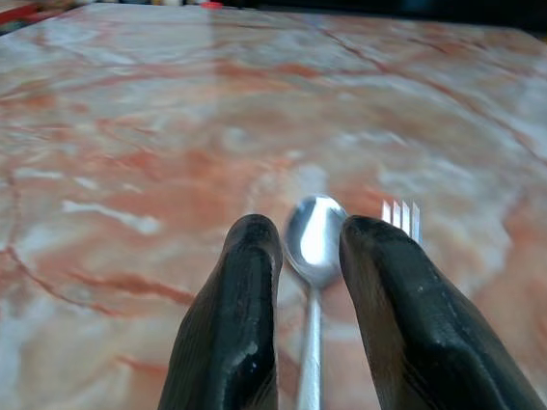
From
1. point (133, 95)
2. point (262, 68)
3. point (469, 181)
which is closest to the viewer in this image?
point (469, 181)

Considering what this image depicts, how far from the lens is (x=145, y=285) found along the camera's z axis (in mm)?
205

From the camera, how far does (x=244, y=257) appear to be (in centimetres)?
7.6

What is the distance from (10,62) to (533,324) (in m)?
0.599

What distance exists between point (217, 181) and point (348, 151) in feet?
0.378

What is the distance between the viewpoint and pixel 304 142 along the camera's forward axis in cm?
33.5

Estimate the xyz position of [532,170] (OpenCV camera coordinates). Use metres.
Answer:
(0.210, -0.028, 0.317)

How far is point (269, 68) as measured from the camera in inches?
19.13

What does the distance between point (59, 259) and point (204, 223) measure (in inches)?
3.33

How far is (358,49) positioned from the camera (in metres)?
0.575

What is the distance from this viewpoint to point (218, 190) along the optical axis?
0.899 feet

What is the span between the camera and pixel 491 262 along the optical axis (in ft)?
0.756

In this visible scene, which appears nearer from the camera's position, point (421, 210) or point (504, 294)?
point (504, 294)

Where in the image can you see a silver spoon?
(314, 238)

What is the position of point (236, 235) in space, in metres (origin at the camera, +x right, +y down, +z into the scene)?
(-0.009, 0.007, 0.090)

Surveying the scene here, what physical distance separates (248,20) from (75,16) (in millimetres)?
345

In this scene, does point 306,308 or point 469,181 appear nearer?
point 306,308

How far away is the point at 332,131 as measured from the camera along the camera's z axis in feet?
1.162
